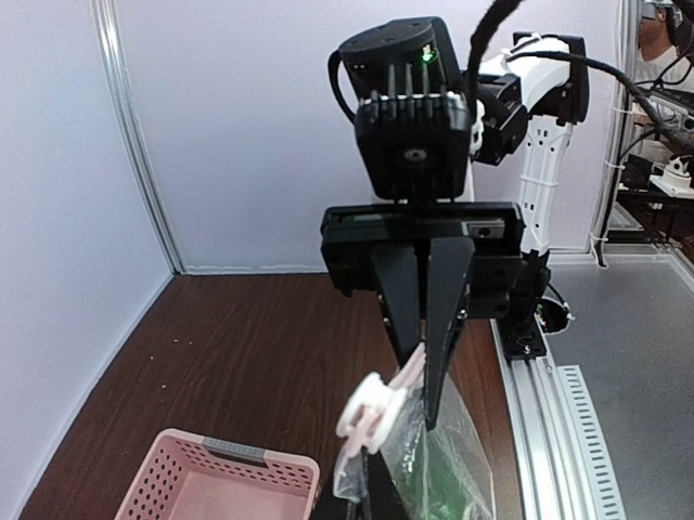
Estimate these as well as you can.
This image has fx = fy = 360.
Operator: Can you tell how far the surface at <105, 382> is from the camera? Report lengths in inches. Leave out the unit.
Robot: 21.5
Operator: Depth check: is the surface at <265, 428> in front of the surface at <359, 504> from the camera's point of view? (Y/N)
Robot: N.
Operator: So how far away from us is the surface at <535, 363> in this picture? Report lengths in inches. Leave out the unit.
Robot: 19.8
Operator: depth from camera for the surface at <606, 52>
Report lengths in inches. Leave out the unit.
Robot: 19.0
